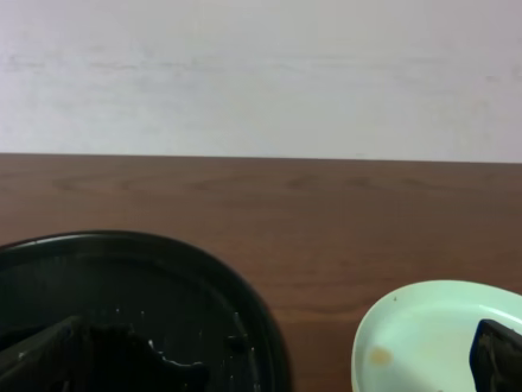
To be in line with the plate at (413, 384), the fingertips should slide 9cm to the right.
Relative to the camera, the plate at (413, 384) sits at a depth of 26cm.
